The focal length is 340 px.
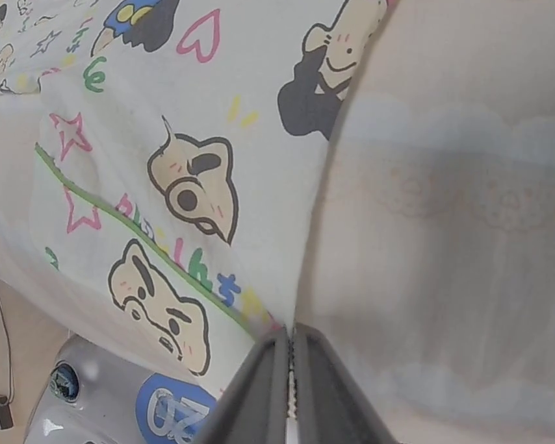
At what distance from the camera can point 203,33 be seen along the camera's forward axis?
119 millimetres

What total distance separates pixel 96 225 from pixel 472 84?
14.8 centimetres

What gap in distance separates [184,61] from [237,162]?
53 millimetres

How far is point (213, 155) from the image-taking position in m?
0.11

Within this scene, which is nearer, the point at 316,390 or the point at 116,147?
the point at 316,390

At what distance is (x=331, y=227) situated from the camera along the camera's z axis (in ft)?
0.33

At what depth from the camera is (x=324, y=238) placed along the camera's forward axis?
10.2 centimetres

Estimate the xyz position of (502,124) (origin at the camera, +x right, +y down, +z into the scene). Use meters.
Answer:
(0.067, -0.027, 0.085)

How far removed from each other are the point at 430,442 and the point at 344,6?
0.497 feet

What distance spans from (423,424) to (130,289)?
0.11 m

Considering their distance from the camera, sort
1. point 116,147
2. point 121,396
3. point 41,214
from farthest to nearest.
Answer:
point 121,396 > point 41,214 > point 116,147

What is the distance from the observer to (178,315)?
0.11 m

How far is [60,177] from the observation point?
5.41 inches

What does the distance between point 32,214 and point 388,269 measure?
16.8 centimetres

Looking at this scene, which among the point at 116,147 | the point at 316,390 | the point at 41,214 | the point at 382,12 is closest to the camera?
the point at 316,390

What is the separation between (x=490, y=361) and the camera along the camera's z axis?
83mm

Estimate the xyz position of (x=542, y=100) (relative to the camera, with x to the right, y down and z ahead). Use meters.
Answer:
(0.081, -0.034, 0.081)

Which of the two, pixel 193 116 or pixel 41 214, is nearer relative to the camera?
pixel 193 116

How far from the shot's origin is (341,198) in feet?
0.33

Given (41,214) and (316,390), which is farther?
(41,214)

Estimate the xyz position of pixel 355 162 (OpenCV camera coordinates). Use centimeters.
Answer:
(2.4, -1.8, 10.1)

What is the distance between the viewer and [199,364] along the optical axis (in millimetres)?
110
